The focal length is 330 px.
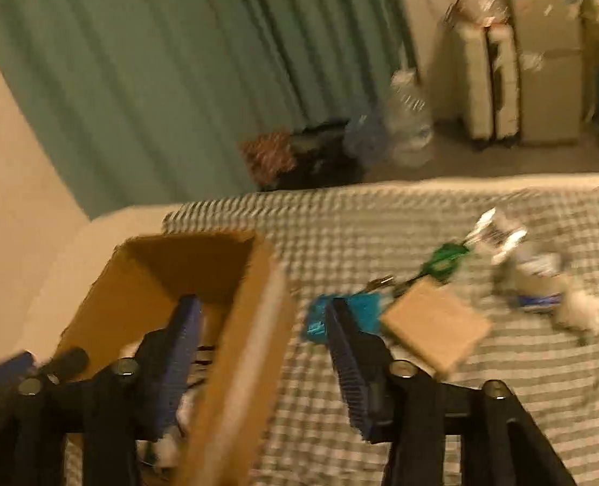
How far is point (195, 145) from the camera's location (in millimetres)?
1223

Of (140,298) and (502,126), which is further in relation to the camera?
(502,126)

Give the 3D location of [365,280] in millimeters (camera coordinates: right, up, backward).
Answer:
(88, -50, -431)

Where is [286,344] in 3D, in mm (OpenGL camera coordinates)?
(-15, -125, -394)

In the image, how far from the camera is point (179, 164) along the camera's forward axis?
3.740 ft

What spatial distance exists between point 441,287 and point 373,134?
4.383ft

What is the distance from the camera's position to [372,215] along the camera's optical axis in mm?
499

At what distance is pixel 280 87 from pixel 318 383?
1949mm

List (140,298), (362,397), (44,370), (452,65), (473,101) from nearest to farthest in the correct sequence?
(362,397) < (44,370) < (140,298) < (473,101) < (452,65)

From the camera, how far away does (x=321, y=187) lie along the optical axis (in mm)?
1574

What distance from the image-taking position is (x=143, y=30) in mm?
924

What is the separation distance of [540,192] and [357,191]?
30.6 centimetres

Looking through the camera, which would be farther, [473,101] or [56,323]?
[473,101]

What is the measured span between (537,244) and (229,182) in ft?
4.19

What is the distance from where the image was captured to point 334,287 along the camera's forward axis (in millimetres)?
439

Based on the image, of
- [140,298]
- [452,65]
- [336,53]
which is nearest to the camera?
[140,298]

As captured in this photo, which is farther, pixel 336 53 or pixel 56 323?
pixel 336 53

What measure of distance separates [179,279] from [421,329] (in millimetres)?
327

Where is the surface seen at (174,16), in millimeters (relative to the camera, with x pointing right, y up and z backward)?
(-498, 939, -1076)

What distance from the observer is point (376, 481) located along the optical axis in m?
0.25

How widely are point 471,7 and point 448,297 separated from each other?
4.984 ft

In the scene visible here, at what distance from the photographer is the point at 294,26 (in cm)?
168.7

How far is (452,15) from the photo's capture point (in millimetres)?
1318
